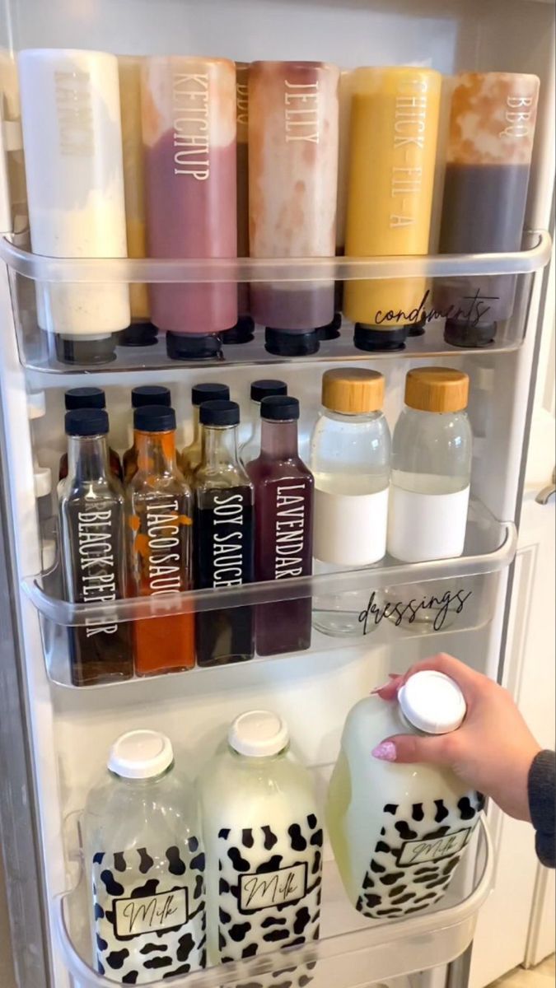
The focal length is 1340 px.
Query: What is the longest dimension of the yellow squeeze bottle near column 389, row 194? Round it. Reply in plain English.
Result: A ruler laid along the yellow squeeze bottle near column 389, row 194 would read about 8 inches.
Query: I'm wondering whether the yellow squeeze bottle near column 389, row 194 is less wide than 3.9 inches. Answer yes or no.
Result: Yes
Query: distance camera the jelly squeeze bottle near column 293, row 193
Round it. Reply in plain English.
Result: The range from the camera to the jelly squeeze bottle near column 293, row 193 is 35 inches.
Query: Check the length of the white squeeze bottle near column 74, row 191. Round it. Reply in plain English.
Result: Along its longest axis, the white squeeze bottle near column 74, row 191 measures 8 inches.
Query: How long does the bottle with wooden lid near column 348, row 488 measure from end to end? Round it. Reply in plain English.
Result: The span of the bottle with wooden lid near column 348, row 488 along its longest direction is 8 inches.
